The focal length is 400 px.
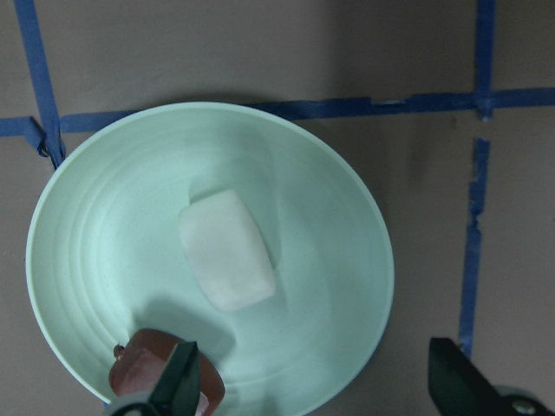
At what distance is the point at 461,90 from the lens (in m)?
0.220

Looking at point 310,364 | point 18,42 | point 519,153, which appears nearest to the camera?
point 18,42

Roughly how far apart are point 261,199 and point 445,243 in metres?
0.115

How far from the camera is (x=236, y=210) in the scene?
0.233 m

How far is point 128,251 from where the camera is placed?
0.238 metres

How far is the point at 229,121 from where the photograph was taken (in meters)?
0.203

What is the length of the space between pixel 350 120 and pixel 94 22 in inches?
5.65

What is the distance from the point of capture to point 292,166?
0.222 metres

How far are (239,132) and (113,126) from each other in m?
0.061

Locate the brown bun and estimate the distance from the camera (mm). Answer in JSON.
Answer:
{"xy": [133, 359], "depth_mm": 218}

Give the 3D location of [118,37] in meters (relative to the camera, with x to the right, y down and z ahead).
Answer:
(-0.084, -0.089, 0.208)

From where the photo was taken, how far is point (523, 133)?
0.228 m

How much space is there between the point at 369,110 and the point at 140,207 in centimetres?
14.0

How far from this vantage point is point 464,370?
122mm

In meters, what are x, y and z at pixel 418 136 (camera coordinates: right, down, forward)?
(0.078, -0.041, 0.227)

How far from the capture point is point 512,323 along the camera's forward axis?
0.264 metres

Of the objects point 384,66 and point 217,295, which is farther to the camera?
point 217,295
